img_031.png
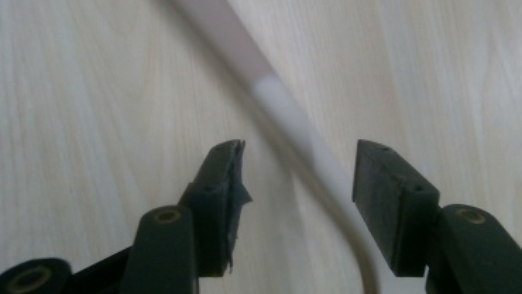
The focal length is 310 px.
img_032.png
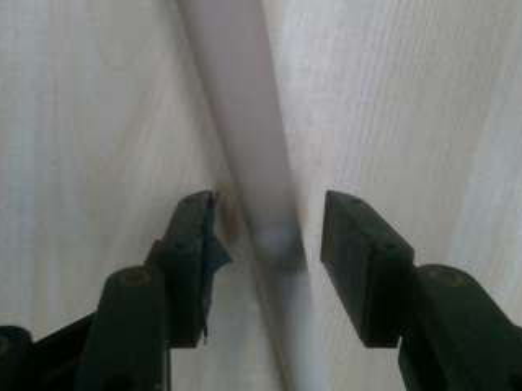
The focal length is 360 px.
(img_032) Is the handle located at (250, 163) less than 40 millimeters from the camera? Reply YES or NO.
NO

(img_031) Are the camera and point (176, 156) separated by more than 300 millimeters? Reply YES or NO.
NO

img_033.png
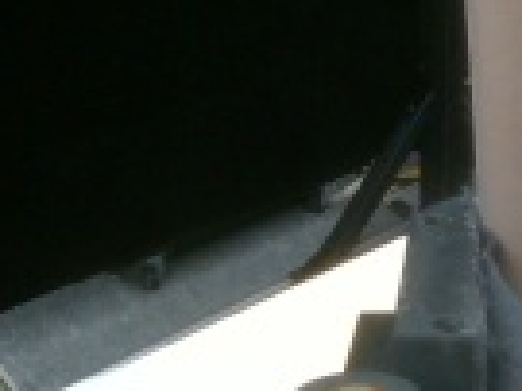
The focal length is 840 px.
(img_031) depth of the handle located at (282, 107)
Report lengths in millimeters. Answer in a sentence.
It's roughly 149 millimeters from the lens.

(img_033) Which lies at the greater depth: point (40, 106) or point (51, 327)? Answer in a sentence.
Point (51, 327) is the farther one.

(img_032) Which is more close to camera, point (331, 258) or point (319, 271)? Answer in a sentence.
That's point (331, 258).

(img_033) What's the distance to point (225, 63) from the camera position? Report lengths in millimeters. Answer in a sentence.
The depth is 1411 millimeters.

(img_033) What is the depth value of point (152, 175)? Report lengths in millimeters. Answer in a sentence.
I'd estimate 1457 millimeters.

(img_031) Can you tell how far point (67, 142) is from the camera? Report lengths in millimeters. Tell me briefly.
Depth: 137 millimeters.

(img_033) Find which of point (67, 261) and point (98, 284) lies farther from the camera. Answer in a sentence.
Point (98, 284) is further away.

